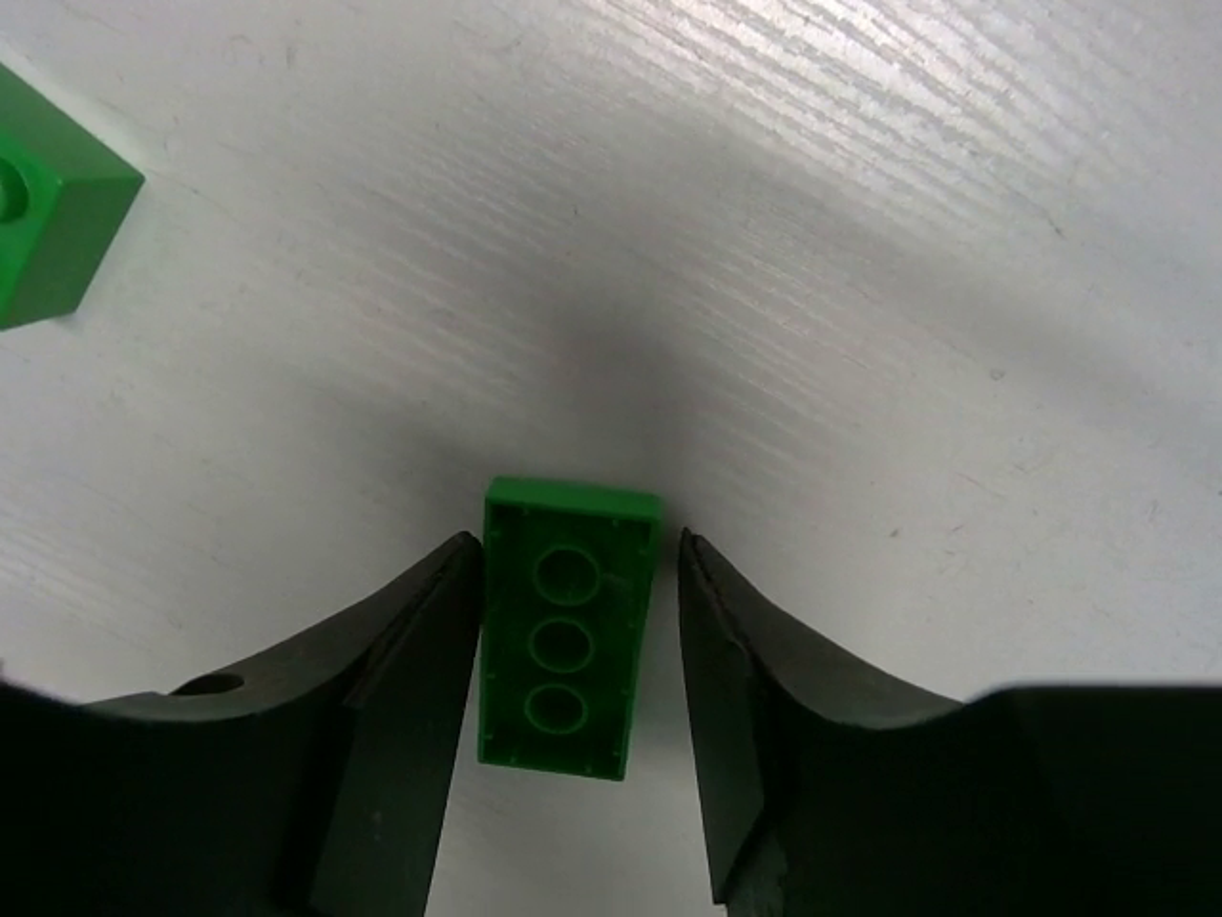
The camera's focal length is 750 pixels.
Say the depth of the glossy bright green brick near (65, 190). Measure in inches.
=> 4.5 in
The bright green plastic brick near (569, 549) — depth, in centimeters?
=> 13.7 cm
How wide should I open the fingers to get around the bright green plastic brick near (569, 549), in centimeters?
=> 3.0 cm
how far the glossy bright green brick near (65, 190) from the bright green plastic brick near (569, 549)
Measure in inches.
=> 3.9 in
